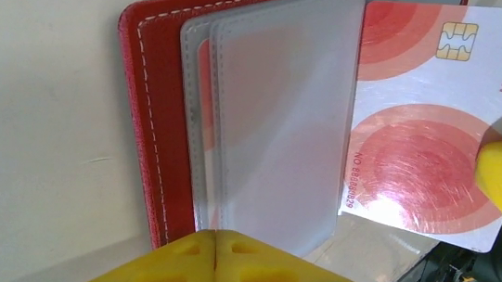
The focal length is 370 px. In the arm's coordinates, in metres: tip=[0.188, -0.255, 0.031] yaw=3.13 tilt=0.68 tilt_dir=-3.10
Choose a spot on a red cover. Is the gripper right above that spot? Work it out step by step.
Red cover: pixel (150, 23)
Going straight down, the gripper lands at: (199, 234)
Offset right in the image ≈ -0.009 m
Offset up in the image ≈ 0.057 m
Image right, in the arm's axes = (cos(yaw), sin(yaw)) = (cos(3.13), sin(3.13)) = (-1.000, 0.012)
Image up, in the arm's axes = (-sin(yaw), cos(yaw)) = (-0.012, -1.000)
Move = offset right × image right + offset up × image up = -0.009 × (-1.000, 0.012) + 0.057 × (-0.012, -1.000) = (0.008, -0.057) m
Target = tip + move = (0.188, -0.255) + (0.008, -0.057) = (0.196, -0.312) m
Distance to move = √(0.008² + (-0.057)²) = 0.058 m
Lined up (within 0.02 m)? 0.058 ≥ 0.02, so no
